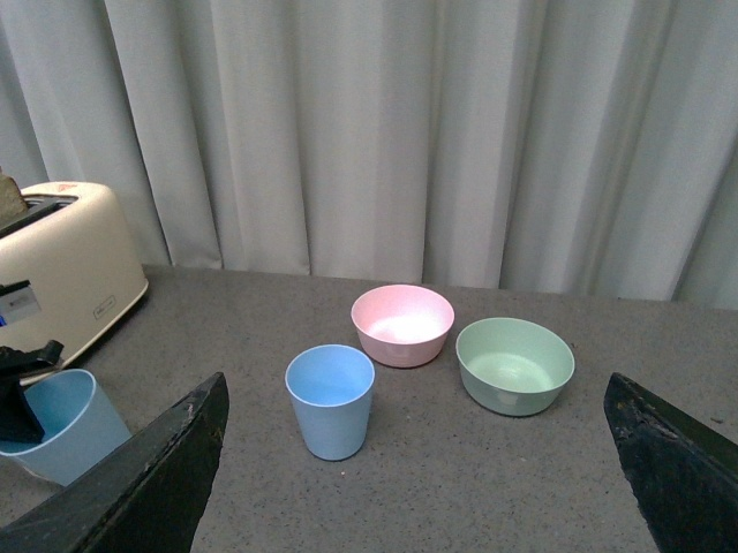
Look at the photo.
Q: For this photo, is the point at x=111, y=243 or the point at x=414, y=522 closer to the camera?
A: the point at x=414, y=522
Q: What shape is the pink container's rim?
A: Round
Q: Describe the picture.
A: A cream toaster, blue, pink and green cups or bowls, and parts of black grippers are on a grey surface in front of a pale grey curtain.
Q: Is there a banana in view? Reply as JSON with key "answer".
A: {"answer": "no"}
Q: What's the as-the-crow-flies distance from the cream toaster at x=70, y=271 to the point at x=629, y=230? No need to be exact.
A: 72 centimetres
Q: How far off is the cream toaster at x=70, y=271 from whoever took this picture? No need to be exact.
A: 51 centimetres
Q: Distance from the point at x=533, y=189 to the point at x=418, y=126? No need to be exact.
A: 19 centimetres
